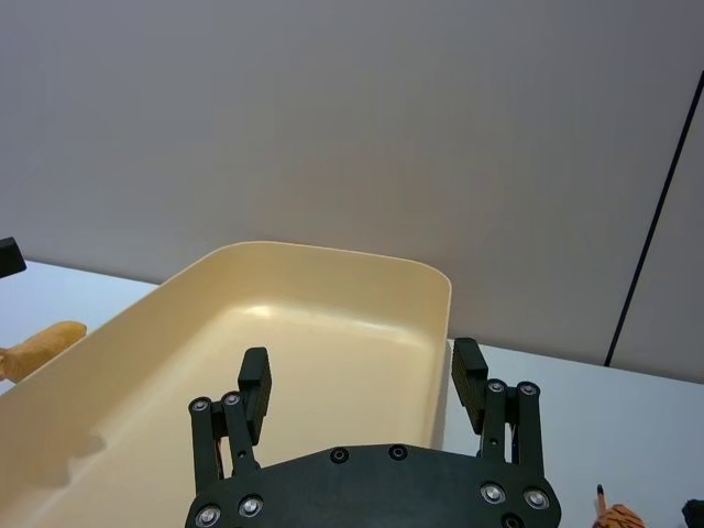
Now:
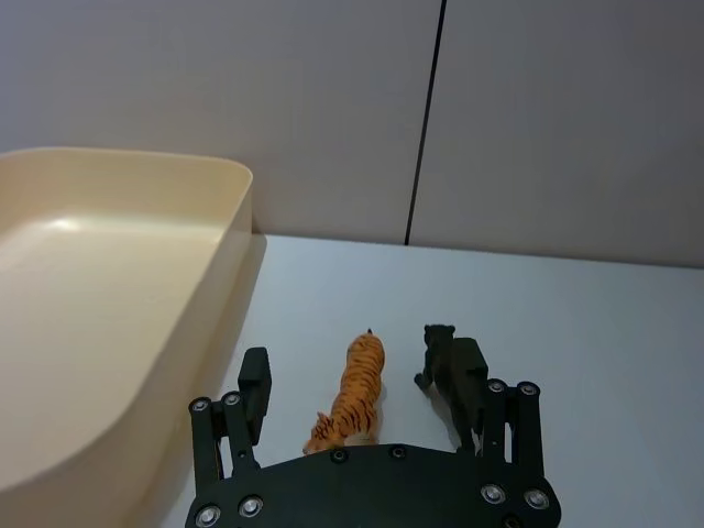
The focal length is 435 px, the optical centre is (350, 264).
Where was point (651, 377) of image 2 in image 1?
out of view
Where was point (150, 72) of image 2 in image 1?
[361, 180]
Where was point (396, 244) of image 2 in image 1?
[595, 364]
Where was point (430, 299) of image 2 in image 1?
[656, 445]
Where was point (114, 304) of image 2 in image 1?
[308, 403]
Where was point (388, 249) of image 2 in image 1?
[587, 368]
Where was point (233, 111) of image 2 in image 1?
[435, 218]
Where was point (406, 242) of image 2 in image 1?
[606, 363]
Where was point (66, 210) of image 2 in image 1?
[262, 297]
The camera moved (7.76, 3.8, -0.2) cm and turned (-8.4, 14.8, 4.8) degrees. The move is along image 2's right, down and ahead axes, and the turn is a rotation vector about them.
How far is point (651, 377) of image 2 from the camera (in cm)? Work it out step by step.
In image 1: out of view, so can't triangulate
Estimated depth ≈ 34.0 cm
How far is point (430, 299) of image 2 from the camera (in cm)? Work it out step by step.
In image 1: (656, 445)
Lens distortion: small
Corrected for the turn = (656, 445) rotated by (8.4, -14.8, -4.8) degrees = (512, 339)
Shift in x = 512 − 430 = 82 px
Pixels from centre = 512 − 350 = 162 px
Depth = (focal length × move right − pixels from centre × move ahead) / shift = (435 × 7.76 − 162 × (-0.2)) / 82 = (3375.6 − (-32.4)) / 82 = 3408 / 82 = 41.6 cm
